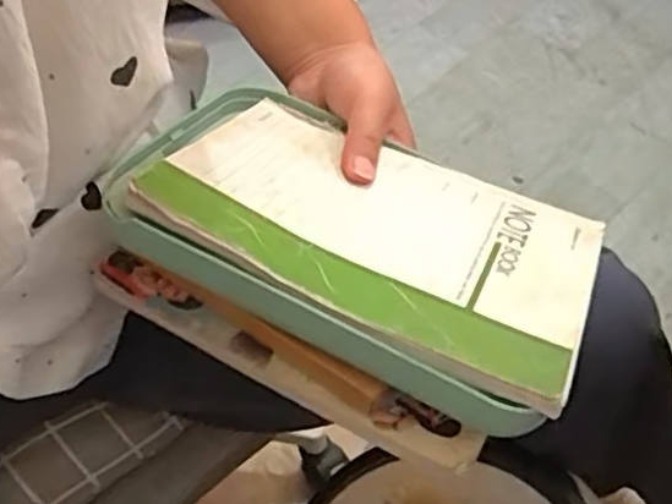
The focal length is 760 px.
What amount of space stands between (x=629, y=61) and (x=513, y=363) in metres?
1.135

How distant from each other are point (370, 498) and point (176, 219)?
38.3 cm

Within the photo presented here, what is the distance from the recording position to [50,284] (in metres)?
0.376

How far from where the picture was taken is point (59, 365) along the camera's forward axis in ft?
1.357

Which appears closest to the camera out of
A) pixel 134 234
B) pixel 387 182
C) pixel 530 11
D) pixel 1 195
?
pixel 1 195

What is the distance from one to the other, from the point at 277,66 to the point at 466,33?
103.0 centimetres

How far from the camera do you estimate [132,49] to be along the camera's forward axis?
0.315m

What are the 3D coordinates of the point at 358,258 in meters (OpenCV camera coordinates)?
(0.010, 0.003, 0.339)

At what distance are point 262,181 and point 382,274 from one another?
0.078 meters

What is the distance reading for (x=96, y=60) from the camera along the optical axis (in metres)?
0.306

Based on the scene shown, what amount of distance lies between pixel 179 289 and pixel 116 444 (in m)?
0.194

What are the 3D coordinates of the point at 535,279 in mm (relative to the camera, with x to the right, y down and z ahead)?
(92, 13, 350)

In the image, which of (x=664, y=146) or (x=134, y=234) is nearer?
(x=134, y=234)

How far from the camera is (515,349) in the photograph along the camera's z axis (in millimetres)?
311

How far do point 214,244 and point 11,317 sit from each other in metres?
0.121

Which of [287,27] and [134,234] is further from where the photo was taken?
[287,27]

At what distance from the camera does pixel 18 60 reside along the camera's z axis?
0.262m

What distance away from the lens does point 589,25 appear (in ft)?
4.545

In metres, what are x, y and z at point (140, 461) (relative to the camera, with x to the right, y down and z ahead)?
(-0.132, 0.142, 0.514)

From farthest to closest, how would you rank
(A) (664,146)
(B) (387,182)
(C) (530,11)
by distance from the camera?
(C) (530,11)
(A) (664,146)
(B) (387,182)

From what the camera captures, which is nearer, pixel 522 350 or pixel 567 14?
pixel 522 350

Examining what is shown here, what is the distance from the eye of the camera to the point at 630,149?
1207 mm

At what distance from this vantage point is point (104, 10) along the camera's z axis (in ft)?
0.960
